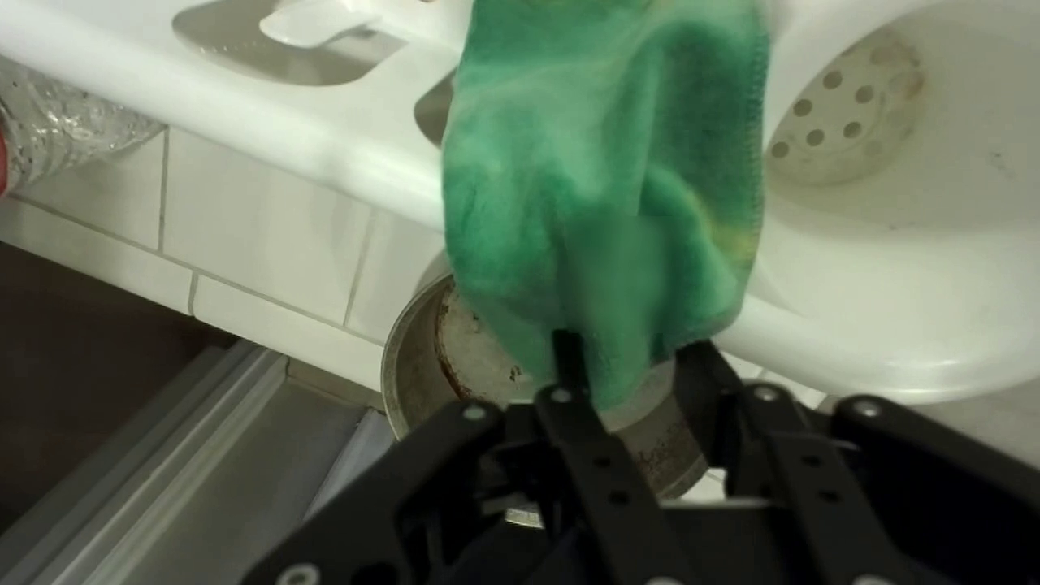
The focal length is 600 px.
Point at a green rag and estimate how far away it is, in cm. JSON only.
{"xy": [604, 257], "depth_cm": 13.5}
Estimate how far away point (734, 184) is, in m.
0.133
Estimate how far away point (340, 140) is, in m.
0.166
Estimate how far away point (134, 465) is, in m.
1.065
